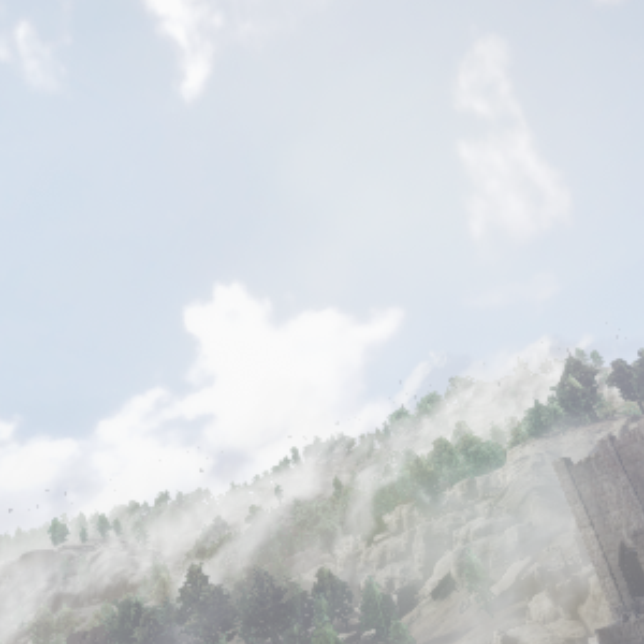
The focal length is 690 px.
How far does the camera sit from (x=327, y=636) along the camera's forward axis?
8184 centimetres

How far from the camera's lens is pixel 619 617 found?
5523 centimetres

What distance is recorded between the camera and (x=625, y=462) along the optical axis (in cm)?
5809

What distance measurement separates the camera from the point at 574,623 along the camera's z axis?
7998 cm

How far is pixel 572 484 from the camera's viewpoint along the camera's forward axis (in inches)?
2424

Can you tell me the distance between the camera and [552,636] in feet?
267
